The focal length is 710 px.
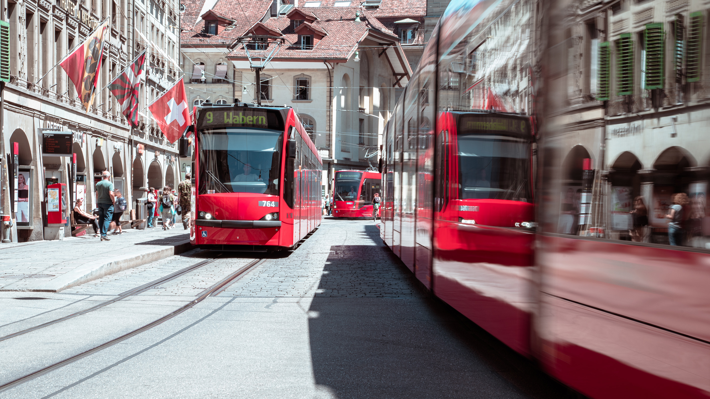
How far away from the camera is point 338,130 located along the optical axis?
170ft

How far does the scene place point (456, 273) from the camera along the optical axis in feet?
19.3

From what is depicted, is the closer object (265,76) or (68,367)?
(68,367)

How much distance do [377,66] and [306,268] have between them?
1904 inches

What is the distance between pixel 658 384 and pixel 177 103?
74.5 ft

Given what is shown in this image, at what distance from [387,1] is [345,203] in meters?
31.2

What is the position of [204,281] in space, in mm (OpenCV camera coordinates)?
(-2092, 1139, 9938)

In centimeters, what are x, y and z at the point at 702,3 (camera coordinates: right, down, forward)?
(119, -67, 244)

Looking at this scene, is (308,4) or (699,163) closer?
(699,163)

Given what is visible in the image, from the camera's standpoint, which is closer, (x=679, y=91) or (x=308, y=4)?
(x=679, y=91)

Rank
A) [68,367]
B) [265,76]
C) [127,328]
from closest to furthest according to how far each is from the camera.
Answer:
[68,367] < [127,328] < [265,76]

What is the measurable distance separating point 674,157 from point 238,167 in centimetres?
1142

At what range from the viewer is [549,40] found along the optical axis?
147 inches

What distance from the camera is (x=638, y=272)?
2.78 metres

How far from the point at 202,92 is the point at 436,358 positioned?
170 ft

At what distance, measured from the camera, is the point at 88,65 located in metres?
18.9

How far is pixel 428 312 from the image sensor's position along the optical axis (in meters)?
7.39

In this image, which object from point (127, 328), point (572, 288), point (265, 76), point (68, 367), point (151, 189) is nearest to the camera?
point (572, 288)

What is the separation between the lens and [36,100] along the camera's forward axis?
71.8 ft

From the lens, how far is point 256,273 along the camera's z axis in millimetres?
11117

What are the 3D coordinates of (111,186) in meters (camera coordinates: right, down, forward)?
(-5.72, -0.31, 16.77)

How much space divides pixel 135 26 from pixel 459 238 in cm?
3190

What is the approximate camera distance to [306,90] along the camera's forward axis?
169 ft
